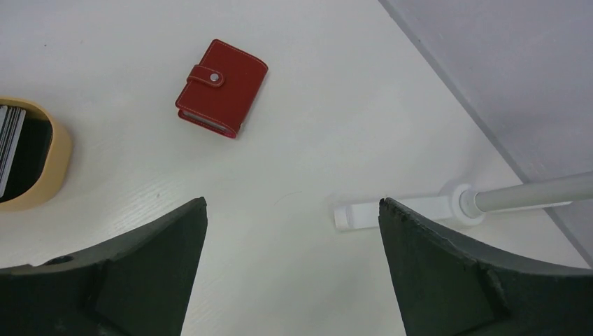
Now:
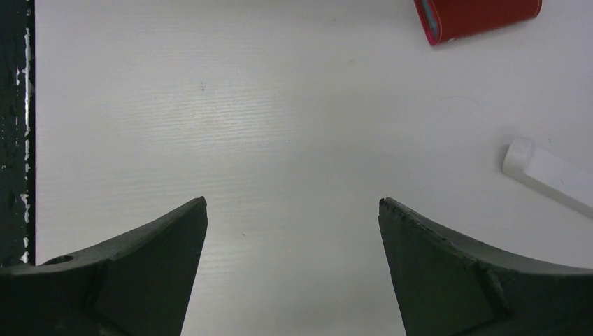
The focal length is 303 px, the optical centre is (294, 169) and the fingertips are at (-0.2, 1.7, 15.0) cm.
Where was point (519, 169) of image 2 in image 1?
[348, 226]
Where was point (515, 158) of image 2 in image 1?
[340, 220]
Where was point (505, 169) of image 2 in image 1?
[339, 228]
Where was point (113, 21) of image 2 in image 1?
out of view
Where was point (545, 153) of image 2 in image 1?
[361, 205]
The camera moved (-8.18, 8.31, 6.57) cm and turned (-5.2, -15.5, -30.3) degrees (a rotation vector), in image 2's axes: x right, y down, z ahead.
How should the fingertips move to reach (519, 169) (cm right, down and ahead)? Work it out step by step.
Same point in image 1: (348, 226)
Lens distortion: small
With the camera's turn undone = (348, 226) rotated by (5.2, 15.5, 30.3) degrees = (401, 245)
Parallax in x = 401 - 519 = -118 px
Pixels from centre = 401 - 294 = 107 px
Depth = (focal length · move right - pixels from centre · move ahead) / parallax = (303 · (-8.18) - 107 · 6.57) / (-118) = (-2478.54 - 702.99) / (-118) = -3181.53 / (-118) = 27.0 cm
Right of the camera ≈ 20.3 cm
Down from the camera ≈ 0.1 cm
Offset = (right, down, depth) - fingertips = (20.3, 0.1, 27.0) - (-0.2, 1.7, 15.0) = (20.5, -1.6, 12.0) cm
Between the fingers? no
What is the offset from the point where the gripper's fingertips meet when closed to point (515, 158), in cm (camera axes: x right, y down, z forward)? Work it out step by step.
Same point in image 1: (340, 220)
Lens distortion: small
With the camera's turn undone = (340, 220) rotated by (5.2, 15.5, 30.3) degrees = (397, 235)
Parallax in x = 397 - 515 = -118 px
Pixels from centre = 397 - 294 = 103 px
Depth = (focal length · move right - pixels from centre · move ahead) / parallax = (303 · (-8.18) - 103 · 6.57) / (-118) = (-2478.54 - 676.71) / (-118) = -3155.25 / (-118) = 26.7 cm
Right of the camera ≈ 19.6 cm
Down from the camera ≈ -0.9 cm
Offset = (right, down, depth) - fingertips = (19.6, -0.9, 26.7) - (-0.2, 1.7, 15.0) = (19.8, -2.6, 11.7) cm
Between the fingers? no
